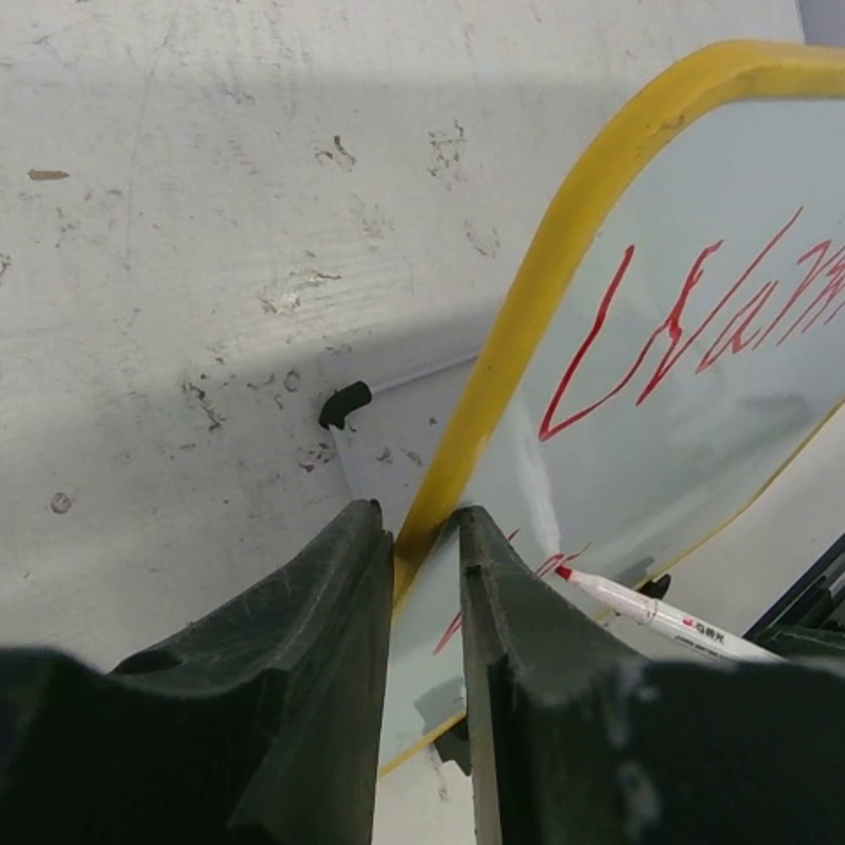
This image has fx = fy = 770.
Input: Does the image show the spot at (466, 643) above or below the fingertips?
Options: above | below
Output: below
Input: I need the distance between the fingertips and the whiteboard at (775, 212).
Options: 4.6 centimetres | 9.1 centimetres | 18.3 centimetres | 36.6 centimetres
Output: 9.1 centimetres
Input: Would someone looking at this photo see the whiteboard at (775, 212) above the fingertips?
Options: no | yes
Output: yes
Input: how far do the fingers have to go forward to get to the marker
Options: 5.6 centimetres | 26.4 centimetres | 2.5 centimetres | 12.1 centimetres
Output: 2.5 centimetres
